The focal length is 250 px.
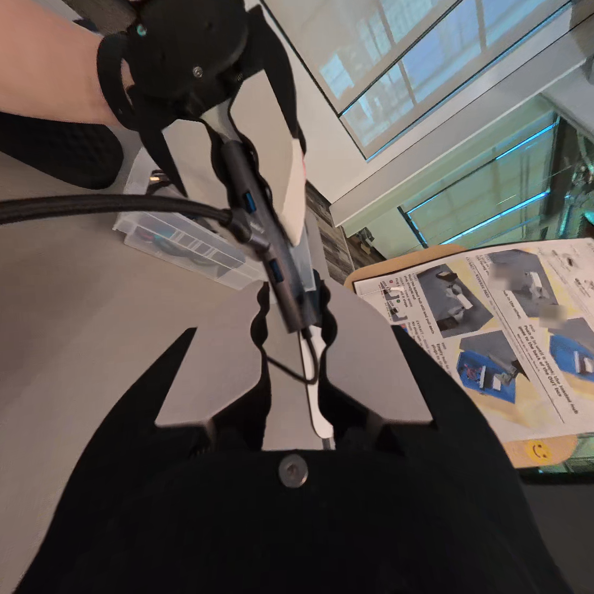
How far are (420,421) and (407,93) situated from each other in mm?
3604

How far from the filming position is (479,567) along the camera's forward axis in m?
0.039

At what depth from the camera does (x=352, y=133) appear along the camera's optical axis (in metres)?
2.928

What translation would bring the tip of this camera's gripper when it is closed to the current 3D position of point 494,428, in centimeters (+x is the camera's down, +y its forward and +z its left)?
(18.0, 18.3, -26.2)

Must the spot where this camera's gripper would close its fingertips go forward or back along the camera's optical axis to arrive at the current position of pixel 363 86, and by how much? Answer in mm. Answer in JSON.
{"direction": "forward", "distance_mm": 2401}

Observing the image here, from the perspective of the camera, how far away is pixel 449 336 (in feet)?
1.286

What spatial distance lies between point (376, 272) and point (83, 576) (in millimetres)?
489

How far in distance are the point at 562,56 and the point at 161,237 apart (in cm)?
395.7

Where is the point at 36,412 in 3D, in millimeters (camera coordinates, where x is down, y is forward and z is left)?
(95, 205, 214)

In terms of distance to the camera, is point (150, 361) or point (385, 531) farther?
point (150, 361)

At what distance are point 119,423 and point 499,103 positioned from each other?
387.0 centimetres

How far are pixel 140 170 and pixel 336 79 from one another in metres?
2.965

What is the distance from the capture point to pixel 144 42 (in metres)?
0.139

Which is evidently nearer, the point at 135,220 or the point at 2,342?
the point at 2,342

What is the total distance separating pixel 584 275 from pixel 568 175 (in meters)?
5.296

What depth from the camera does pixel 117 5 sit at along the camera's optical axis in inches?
67.89

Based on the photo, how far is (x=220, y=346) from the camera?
86mm

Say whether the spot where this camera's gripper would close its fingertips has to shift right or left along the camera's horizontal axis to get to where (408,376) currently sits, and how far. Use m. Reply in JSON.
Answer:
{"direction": "right", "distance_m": 0.035}

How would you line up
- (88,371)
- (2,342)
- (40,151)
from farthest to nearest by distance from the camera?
(40,151)
(88,371)
(2,342)

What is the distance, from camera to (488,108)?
2.629 m

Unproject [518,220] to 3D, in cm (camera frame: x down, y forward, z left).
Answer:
(-149.7, 487.2, -432.8)

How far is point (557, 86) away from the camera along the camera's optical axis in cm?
238.1

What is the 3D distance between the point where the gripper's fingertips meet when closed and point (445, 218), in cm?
533.8

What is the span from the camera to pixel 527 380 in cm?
33.8

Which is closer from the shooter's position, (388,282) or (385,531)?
(385,531)

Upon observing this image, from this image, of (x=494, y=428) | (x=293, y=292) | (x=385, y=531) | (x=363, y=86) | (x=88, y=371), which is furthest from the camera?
(x=363, y=86)

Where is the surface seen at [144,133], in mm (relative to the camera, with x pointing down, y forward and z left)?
(-96, 145, 89)
